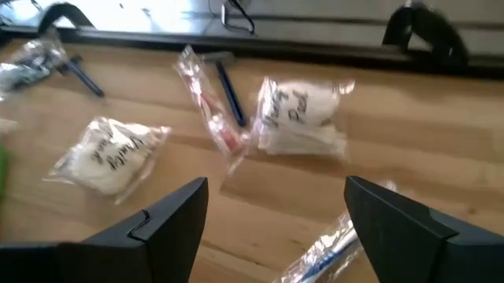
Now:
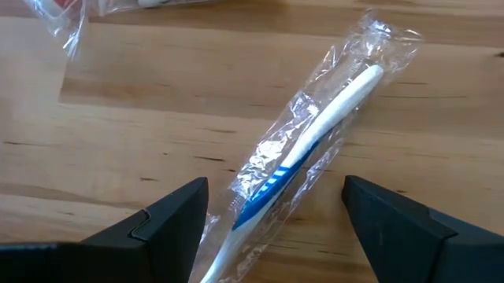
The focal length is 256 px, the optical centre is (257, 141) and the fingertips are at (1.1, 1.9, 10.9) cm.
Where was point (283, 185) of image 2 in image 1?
[331, 262]
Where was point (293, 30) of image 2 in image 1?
[343, 177]
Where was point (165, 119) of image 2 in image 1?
[270, 214]
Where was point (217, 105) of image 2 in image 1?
[300, 211]
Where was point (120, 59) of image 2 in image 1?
[253, 179]
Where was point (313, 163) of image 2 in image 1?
[348, 254]
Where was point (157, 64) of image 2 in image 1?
[270, 184]
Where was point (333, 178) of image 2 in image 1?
[360, 267]
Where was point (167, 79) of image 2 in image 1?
[274, 193]
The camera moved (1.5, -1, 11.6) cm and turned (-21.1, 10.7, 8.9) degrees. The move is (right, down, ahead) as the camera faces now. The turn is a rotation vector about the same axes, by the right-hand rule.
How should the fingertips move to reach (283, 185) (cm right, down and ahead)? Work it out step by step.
Match in image 1: (331, 262)
Lens distortion: small
With the camera's turn undone = (331, 262) rotated by (21.1, -10.7, -8.9) degrees = (286, 150)
Parallax in y = 150 - 185 = -35 px
Pixels from centre = 150 - 141 = 9 px
Depth = (focal length × move down - pixels from centre × move ahead) / parallax = (256 × (-1) - 9 × 11.6) / (-35) = (-256 - 104.4) / (-35) = -360.4 / (-35) = 10.3 cm
Right of the camera = (x - centre x) × depth / focal length = (283 - 257) × 10.3 / 256 = 1.0 cm
Down from the camera = (y - centre y) × depth / focal length = (185 - 141) × 10.3 / 256 = 1.8 cm
Offset = (right, down, depth) - fingertips = (1.0, 1.8, 10.3) - (1.1, 1.9, 10.9) = (-0.1, -0.1, -0.6) cm
Between the fingers? yes
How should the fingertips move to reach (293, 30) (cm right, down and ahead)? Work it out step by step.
Match in image 1: (343, 177)
Lens distortion: small
With the camera's turn undone = (343, 177) rotated by (21.1, -10.7, -8.9) degrees = (291, 72)
Parallax in y = 72 - 30 = 42 px
Pixels from centre = 72 - 141 = -69 px
Depth = (focal length × move down - pixels from centre × move ahead) / parallax = (256 × (-1) - (-69) × 11.6) / 42 = (-256 - (-800.4)) / 42 = 544.4 / 42 = 13.0 cm
Right of the camera = (x - centre x) × depth / focal length = (293 - 257) × 13.0 / 256 = 1.8 cm
Down from the camera = (y - centre y) × depth / focal length = (30 - 141) × 13.0 / 256 = -5.6 cm
Offset = (right, down, depth) - fingertips = (1.8, -5.6, 13.0) - (1.1, 1.9, 10.9) = (0.7, -7.5, 2.1) cm
Between the fingers? no
